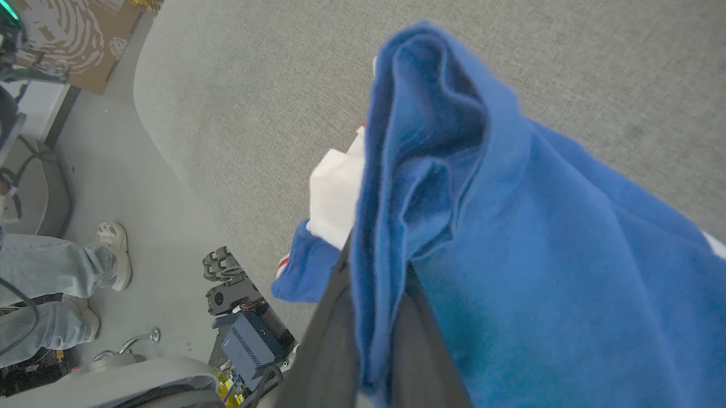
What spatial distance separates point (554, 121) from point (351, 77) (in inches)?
4.96

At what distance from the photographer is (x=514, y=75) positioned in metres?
0.147

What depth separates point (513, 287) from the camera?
0.427ft

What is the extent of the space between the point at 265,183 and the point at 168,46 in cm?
24.2

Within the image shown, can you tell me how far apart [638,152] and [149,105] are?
1.443 ft

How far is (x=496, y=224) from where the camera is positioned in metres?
0.130

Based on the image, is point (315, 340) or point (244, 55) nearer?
point (315, 340)

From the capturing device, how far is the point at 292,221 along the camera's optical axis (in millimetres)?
212

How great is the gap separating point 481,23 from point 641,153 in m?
0.106

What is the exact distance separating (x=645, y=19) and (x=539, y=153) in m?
0.083

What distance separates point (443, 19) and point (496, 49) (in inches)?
1.55

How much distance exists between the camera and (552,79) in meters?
0.140

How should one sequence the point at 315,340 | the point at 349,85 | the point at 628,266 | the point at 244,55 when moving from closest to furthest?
the point at 315,340 → the point at 628,266 → the point at 349,85 → the point at 244,55

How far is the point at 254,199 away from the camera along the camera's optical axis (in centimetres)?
23.1

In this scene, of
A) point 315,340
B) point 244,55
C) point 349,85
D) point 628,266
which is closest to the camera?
point 315,340

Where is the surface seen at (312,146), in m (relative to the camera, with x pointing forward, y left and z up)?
(0.205, 0.037, 0.041)

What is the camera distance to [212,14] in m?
0.282

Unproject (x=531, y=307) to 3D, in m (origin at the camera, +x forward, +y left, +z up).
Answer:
(0.130, -0.078, -0.049)

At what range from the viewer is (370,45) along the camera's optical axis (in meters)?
0.189

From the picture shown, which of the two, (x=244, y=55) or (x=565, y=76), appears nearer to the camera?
(x=565, y=76)

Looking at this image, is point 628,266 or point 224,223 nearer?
point 628,266

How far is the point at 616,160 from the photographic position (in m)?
0.125

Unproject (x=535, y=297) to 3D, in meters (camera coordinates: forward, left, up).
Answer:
(0.129, -0.080, -0.044)
